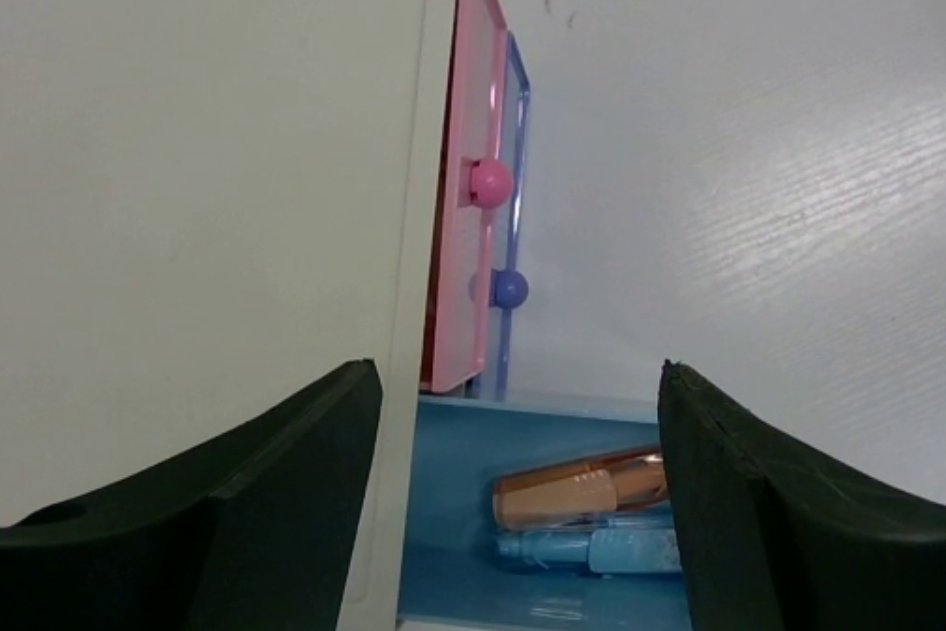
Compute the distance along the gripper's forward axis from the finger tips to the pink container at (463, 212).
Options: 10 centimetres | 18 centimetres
10 centimetres
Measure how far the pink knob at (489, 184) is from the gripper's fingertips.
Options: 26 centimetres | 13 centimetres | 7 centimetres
13 centimetres
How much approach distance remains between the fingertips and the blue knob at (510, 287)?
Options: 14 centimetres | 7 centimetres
14 centimetres
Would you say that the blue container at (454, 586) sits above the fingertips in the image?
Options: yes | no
no
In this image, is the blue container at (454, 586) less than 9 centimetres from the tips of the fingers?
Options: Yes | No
No
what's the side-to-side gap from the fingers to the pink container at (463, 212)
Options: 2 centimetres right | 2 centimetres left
2 centimetres left
